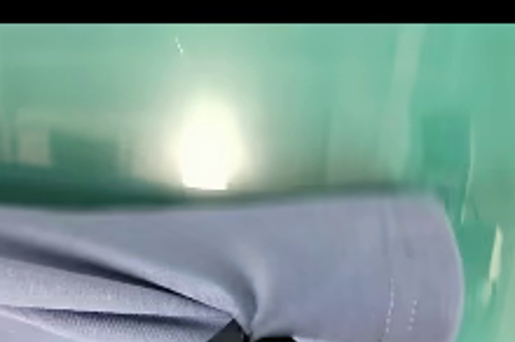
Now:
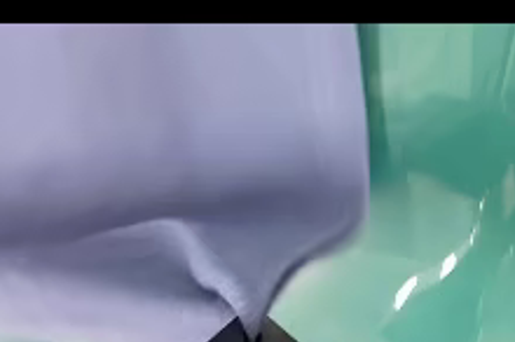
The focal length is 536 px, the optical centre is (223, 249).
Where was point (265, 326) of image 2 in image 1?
on the gripper
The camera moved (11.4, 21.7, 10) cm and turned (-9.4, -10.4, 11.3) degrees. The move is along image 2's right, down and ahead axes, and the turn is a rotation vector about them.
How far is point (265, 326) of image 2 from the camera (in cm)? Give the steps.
Same point in image 1: it moves with the camera, so can't triangulate
Depth ≈ 15.4 cm
